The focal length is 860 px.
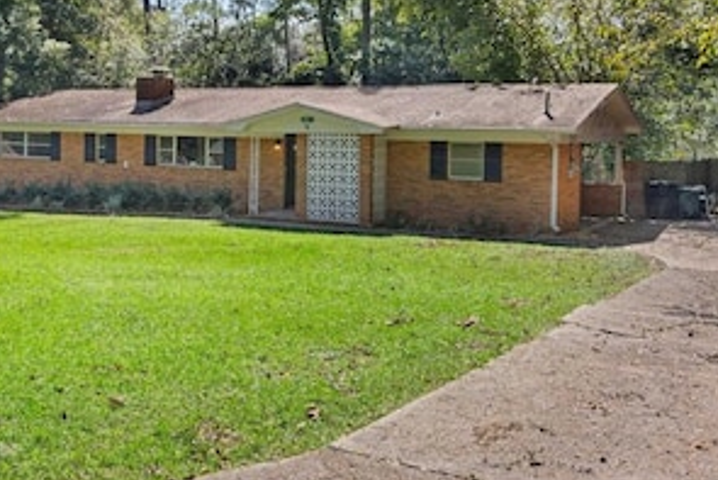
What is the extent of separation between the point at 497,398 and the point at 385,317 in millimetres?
2820

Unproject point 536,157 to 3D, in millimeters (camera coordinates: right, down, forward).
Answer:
(3731, -1802, 18737)

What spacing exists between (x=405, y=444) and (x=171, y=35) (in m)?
34.2

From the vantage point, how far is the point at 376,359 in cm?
775

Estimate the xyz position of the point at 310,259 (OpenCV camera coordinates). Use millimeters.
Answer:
(-807, 296, 13905)

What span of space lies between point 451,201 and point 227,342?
12.2 m

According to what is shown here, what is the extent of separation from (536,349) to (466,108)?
12.7 meters

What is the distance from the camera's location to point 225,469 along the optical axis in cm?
518

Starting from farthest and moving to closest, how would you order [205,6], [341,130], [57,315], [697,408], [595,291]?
[205,6]
[341,130]
[595,291]
[57,315]
[697,408]

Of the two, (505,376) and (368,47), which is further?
(368,47)

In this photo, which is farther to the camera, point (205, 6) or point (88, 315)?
point (205, 6)

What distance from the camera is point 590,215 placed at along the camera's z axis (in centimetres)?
2288

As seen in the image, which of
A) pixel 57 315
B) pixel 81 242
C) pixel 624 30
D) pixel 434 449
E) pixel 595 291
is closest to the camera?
pixel 434 449

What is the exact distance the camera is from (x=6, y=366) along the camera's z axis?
7.05 meters

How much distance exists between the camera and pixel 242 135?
70.4 feet

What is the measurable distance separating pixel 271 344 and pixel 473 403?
2.17 m

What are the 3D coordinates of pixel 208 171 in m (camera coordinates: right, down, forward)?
(-3.98, -1.79, 22.22)

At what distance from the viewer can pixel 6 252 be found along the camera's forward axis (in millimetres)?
14241

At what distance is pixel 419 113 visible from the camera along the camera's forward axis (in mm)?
20597

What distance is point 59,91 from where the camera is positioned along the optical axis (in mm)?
29128

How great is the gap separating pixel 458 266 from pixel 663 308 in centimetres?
349

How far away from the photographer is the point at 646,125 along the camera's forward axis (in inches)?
1081

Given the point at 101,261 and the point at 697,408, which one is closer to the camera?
the point at 697,408
